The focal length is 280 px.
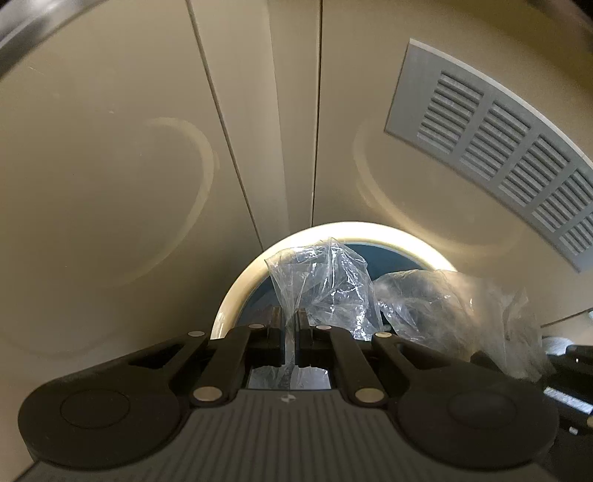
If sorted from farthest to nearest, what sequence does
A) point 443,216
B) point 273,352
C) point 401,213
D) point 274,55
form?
1. point 401,213
2. point 443,216
3. point 274,55
4. point 273,352

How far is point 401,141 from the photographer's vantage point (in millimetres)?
204

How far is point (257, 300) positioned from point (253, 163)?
14.6 centimetres

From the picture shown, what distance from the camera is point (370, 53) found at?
15.3cm

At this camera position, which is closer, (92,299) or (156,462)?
(156,462)

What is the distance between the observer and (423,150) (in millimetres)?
196

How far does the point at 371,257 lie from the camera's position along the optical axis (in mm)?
305

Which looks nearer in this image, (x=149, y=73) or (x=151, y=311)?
(x=149, y=73)

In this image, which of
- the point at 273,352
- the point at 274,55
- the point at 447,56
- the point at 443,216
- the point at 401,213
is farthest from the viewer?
the point at 401,213

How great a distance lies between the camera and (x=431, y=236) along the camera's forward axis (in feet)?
0.91

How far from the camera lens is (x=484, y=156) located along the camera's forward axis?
0.524ft

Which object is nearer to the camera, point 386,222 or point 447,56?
point 447,56

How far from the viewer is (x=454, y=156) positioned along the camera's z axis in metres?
0.18

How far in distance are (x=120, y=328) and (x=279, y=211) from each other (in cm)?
26.7

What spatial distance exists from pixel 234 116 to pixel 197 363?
0.640ft

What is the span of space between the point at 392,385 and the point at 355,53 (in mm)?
199

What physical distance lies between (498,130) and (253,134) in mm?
210

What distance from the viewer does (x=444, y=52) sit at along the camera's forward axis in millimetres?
119

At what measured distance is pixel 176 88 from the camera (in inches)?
5.66

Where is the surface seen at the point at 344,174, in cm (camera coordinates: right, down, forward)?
(5.7, -7.7, 28.8)

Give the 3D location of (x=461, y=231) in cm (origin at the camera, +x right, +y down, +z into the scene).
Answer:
(17.0, -1.5, 23.9)

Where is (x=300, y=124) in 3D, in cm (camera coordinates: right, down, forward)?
(0.9, -12.2, 25.9)

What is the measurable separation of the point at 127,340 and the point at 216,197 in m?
0.17
